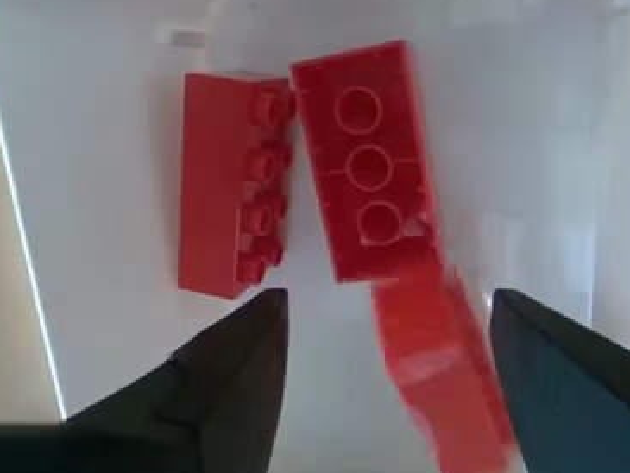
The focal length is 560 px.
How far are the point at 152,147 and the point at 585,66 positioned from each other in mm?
129

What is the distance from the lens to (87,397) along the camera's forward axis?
14.2 centimetres

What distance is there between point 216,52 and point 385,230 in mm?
84

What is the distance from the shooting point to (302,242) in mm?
195

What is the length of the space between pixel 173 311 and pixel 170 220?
3.0 centimetres

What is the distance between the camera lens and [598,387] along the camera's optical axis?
0.07 metres

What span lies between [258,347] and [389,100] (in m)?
0.09

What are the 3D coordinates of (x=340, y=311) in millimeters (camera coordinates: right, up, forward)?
(9, -27, 200)

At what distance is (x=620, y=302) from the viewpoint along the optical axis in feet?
0.56

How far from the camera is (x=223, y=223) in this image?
164 millimetres

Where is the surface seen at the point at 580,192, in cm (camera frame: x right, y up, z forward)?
(8.1, 1.4, 16.6)

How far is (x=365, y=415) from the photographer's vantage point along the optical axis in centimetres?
20.8

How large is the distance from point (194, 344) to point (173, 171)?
0.11 m

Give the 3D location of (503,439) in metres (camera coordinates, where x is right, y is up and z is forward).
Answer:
(0.053, -0.057, 0.155)

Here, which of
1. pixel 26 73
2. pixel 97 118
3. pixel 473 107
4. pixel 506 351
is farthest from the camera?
pixel 473 107

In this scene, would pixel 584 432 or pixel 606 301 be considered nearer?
pixel 584 432

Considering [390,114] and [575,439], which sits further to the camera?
[390,114]

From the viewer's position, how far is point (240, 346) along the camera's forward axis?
0.08 metres

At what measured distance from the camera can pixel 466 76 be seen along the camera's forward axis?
0.542ft

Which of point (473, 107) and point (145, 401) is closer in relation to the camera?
point (145, 401)

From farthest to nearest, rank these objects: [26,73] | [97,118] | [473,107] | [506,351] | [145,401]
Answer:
[473,107] > [97,118] > [26,73] > [506,351] > [145,401]

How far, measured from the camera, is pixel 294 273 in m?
0.20

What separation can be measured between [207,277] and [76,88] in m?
0.06
